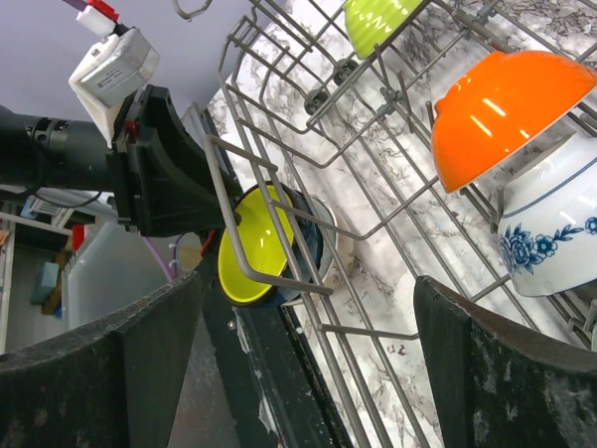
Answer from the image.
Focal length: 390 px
> Should the TCP slide left or right to align with the white bowl seen at 568,221? Reply in plain English.
It's right for the white bowl seen at 568,221.
> Do you know how far the fingertips are from the yellow-green bowl seen at 373,14? Reply in plain English.
I'd put it at 31.0 cm.
> if the hand moves 10 cm straight ahead, does it still fall short of the white bowl seen at 568,221
(yes/no)
No
